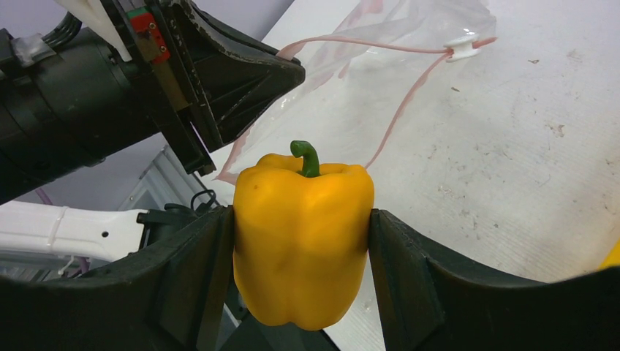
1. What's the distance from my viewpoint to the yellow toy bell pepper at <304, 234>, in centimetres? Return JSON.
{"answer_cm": 12.8}
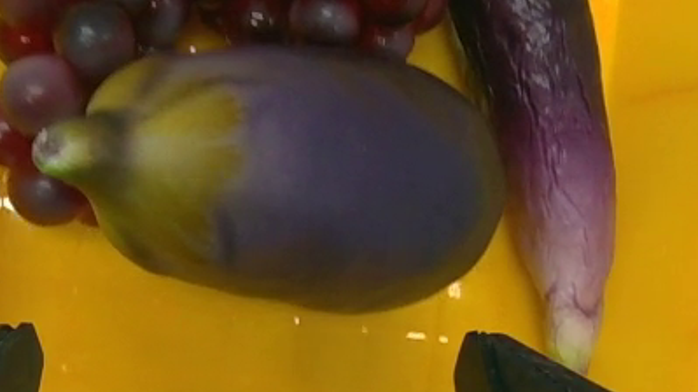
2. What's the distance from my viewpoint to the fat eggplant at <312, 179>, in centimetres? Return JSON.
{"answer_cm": 15.4}
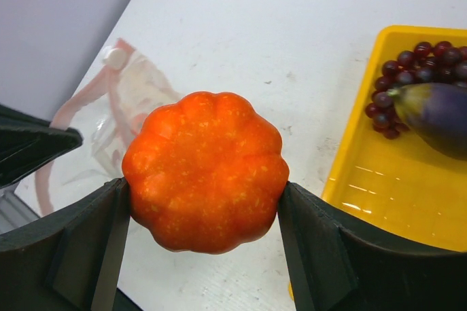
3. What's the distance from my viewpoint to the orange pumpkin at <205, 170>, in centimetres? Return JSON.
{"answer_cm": 12.8}
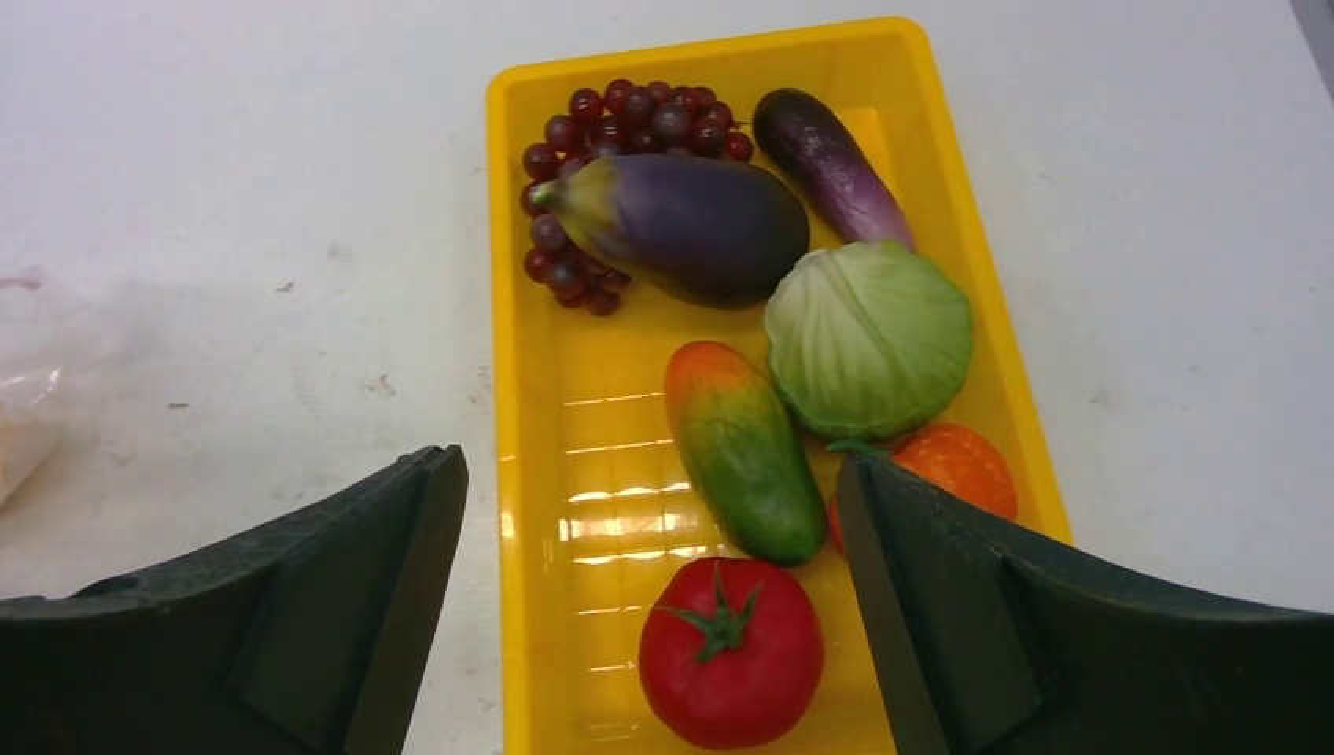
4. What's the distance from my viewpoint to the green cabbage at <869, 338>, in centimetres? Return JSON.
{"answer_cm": 29.6}
